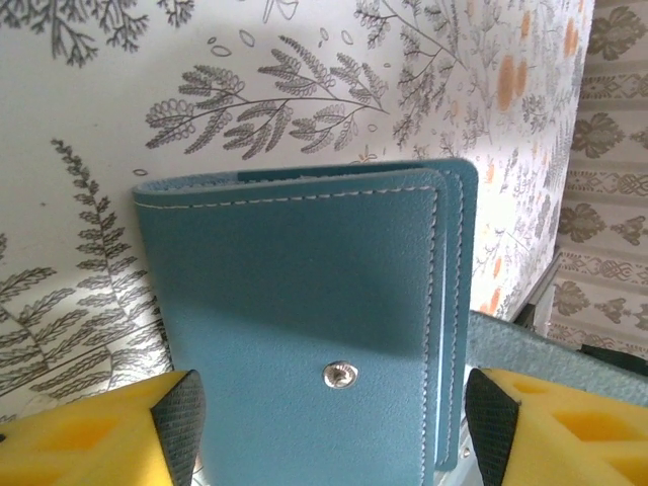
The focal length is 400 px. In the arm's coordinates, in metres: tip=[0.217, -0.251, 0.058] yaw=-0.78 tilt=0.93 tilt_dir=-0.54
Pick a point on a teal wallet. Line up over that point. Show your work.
Teal wallet: pixel (304, 294)
Spot straight below the gripper: (297, 370)
Error right in the picture ~ 0.001 m
Error up in the picture ~ 0.022 m
Picture right, in the arm's axes = (cos(yaw), sin(yaw)) = (cos(-0.78), sin(-0.78)) = (0.711, -0.703)
Picture up, in the arm's axes = (-sin(yaw), cos(yaw)) = (0.703, 0.711)
Move = error right * picture right + error up * picture up = 0.001 * (0.711, -0.703) + 0.022 * (0.703, 0.711) = (0.016, 0.015) m
Goal = tip + move = (0.217, -0.251) + (0.016, 0.015) = (0.233, -0.236) m
Length of the move = sqrt(0.016**2 + 0.015**2) = 0.022 m
Lined up before the move (within 0.02 m)? 0.022 >= 0.02, so no
